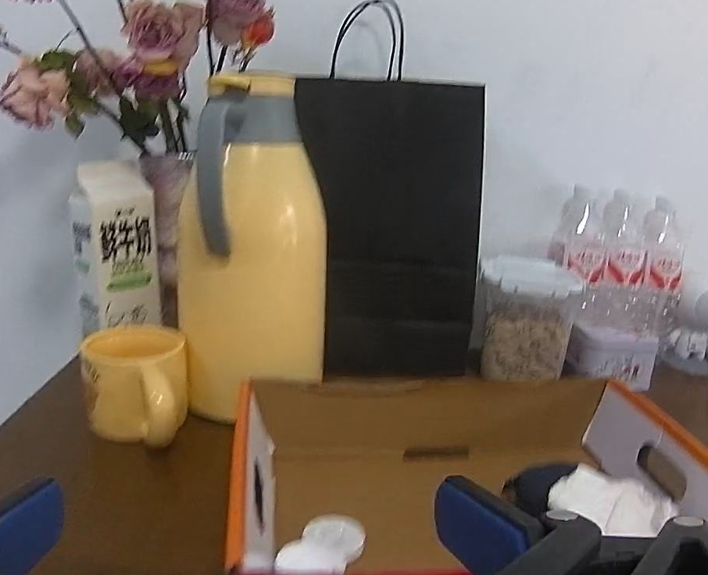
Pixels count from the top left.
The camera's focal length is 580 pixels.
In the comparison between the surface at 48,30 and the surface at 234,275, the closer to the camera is the surface at 234,275.
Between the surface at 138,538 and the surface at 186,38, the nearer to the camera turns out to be the surface at 138,538.
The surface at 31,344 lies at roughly 0.761 m from the camera.
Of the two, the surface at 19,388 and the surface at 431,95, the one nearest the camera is the surface at 431,95.
